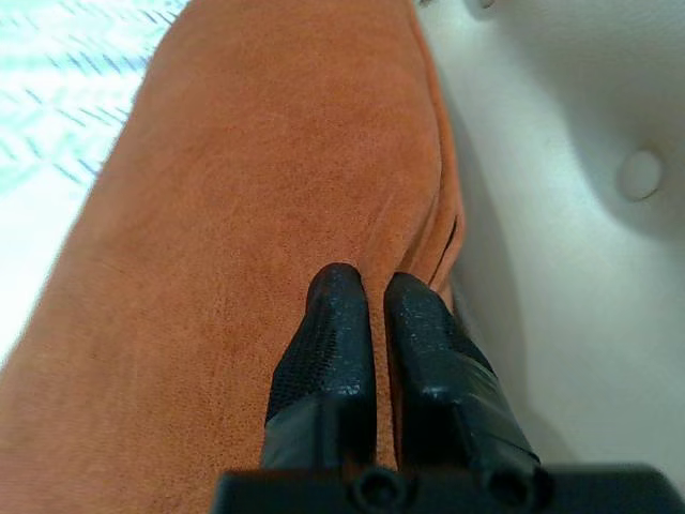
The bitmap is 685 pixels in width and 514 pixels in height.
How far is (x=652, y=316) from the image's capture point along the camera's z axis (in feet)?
0.537

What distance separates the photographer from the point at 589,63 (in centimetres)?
18.9

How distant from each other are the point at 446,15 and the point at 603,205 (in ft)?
0.572

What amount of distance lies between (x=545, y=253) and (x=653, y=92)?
3.10 inches

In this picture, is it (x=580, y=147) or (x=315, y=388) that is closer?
(x=315, y=388)

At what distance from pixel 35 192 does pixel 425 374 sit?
1.155ft

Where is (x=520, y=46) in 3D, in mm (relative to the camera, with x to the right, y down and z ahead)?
(93, -108, 225)

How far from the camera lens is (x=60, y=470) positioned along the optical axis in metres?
0.132

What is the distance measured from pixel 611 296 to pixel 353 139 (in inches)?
5.01

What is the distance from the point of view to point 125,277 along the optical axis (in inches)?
5.96

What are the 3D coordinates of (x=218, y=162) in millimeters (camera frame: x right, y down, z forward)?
(-45, -32, 155)

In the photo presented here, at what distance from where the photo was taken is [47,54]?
41.6 cm

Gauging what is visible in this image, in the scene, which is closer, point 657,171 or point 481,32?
point 657,171

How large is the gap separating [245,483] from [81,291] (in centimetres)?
13.8

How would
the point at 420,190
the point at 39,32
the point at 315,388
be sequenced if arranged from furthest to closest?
the point at 39,32, the point at 420,190, the point at 315,388

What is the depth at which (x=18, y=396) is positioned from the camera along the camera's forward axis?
0.497ft

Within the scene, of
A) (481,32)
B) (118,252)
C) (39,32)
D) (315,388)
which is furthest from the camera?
(39,32)

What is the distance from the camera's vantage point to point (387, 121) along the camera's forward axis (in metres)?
0.141

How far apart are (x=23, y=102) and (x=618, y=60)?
43.5 cm

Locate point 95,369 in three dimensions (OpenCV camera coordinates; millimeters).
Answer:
(-81, 38, 141)

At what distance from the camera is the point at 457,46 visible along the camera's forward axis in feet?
0.905

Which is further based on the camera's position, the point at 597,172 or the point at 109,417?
the point at 597,172

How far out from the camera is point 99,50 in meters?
0.435
